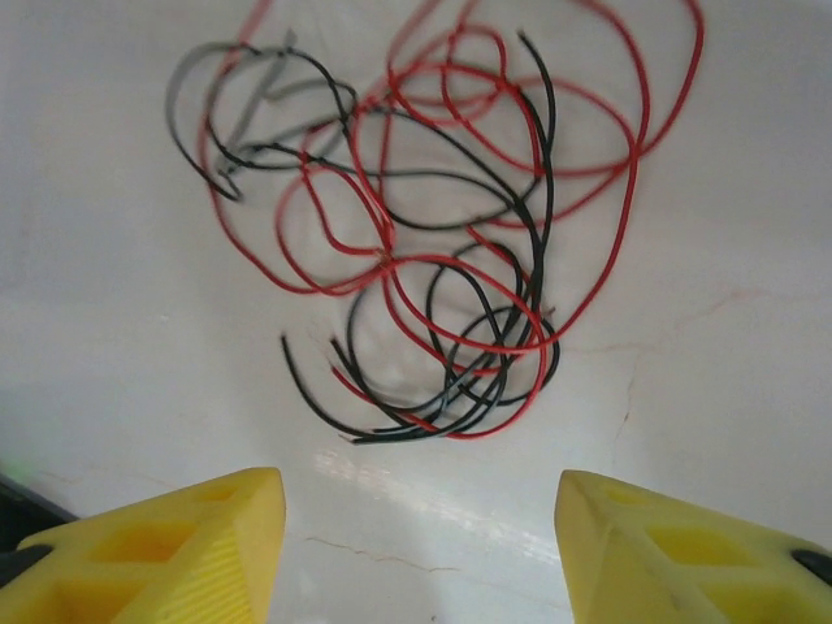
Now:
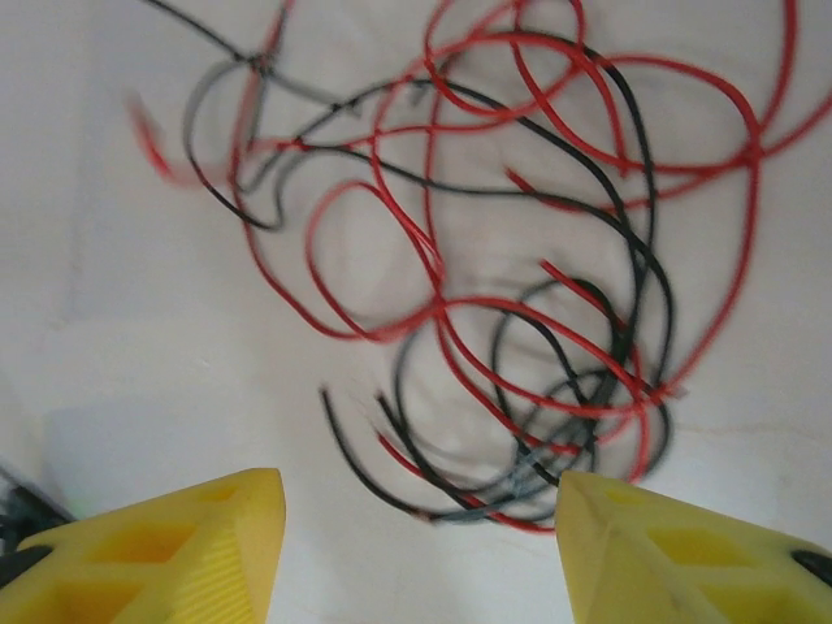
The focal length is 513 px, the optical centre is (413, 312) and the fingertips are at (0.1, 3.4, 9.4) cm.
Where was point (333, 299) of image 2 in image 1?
[295, 261]
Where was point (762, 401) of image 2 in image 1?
[620, 328]
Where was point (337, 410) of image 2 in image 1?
[294, 353]
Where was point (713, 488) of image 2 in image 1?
[584, 393]
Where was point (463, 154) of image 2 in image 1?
[410, 148]
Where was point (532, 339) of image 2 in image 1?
[459, 288]
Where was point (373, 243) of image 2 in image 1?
[332, 216]
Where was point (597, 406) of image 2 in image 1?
[507, 335]
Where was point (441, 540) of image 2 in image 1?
[382, 455]
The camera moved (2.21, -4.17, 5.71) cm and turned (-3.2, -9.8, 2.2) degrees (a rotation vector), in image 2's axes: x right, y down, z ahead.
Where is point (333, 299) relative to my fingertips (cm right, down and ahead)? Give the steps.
Match in image 1: (295, 261)
Lens distortion: small
With the camera's turn undone = (295, 261) rotated by (3.2, 9.8, -2.2) degrees = (382, 236)
Shift in y = 236 − 299 = -63 px
Pixels from centre = 236 − 312 = -76 px
Depth = (focal length × move down − pixels from centre × move ahead) ÷ shift = (513 × (-4.17) − (-76) × 5.71) ÷ (-63) = (-2139.21 − (-433.96)) ÷ (-63) = -1705.25 ÷ (-63) = 27.1 cm
Right of the camera = (x − centre x) × depth ÷ focal length = (333 − 413) × 27.1 ÷ 513 = -4.2 cm
Down from the camera = (y − centre y) × depth ÷ focal length = (299 − 312) × 27.1 ÷ 513 = -0.7 cm
From the fingertips = (right, down, depth) − fingertips = (-4.2, -0.7, 27.1) − (0.1, 3.4, 9.4) = (-4.3, -4.1, 17.7) cm
Between the fingers? no
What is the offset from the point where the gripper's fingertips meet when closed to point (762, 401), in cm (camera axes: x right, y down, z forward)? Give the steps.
Match in image 1: (620, 328)
Lens distortion: small
With the camera's turn undone = (620, 328) rotated by (3.2, 9.8, -2.2) degrees = (731, 289)
Shift in y = 289 − 401 = -112 px
Pixels from centre = 289 − 312 = -23 px
Depth = (focal length × move down − pixels from centre × move ahead) ÷ shift = (513 × (-4.17) − (-23) × 5.71) ÷ (-112) = (-2139.21 − (-131.33)) ÷ (-112) = -2007.88 ÷ (-112) = 17.9 cm
Right of the camera = (x − centre x) × depth ÷ focal length = (762 − 413) × 17.9 ÷ 513 = 12.2 cm
Down from the camera = (y − centre y) × depth ÷ focal length = (401 − 312) × 17.9 ÷ 513 = 3.1 cm
From the fingertips = (right, down, depth) − fingertips = (12.2, 3.1, 17.9) − (0.1, 3.4, 9.4) = (12.1, -0.3, 8.5) cm
Between the fingers? no
